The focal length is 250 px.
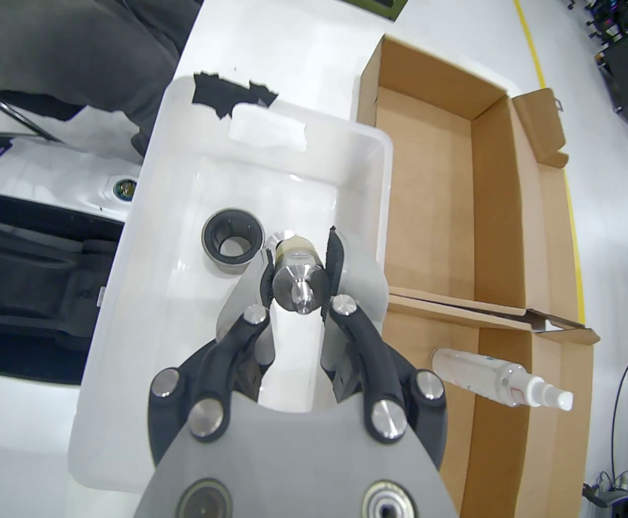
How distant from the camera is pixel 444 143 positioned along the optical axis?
36.9 cm

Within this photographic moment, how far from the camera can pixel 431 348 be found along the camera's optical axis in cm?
31.3

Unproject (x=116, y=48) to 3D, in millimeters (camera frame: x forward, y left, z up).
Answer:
(316, 295, 313)

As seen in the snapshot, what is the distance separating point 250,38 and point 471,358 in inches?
19.41

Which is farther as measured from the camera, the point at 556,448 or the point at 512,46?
the point at 512,46

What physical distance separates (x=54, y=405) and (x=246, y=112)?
1.856 ft

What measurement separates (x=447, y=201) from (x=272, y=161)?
0.258 metres

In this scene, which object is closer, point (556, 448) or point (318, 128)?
point (318, 128)

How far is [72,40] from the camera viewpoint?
0.940 feet

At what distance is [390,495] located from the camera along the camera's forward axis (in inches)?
1.85

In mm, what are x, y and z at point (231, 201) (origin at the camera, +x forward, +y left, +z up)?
(277, 96, 67)

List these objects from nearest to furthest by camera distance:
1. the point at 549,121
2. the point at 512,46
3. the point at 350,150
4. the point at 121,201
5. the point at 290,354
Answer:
the point at 350,150 → the point at 290,354 → the point at 549,121 → the point at 121,201 → the point at 512,46

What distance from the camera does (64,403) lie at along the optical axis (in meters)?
0.383

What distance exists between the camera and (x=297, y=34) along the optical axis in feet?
1.098

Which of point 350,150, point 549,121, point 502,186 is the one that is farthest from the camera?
point 549,121

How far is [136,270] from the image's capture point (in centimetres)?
17.9

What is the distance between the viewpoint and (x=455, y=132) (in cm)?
37.8

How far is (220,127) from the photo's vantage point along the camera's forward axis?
0.230 metres

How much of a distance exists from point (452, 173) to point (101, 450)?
486 millimetres

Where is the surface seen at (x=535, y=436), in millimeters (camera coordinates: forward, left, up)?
(273, -264, -213)

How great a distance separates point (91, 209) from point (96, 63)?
248mm

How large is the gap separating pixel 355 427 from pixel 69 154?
68.6 cm

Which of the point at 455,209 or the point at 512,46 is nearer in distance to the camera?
the point at 455,209
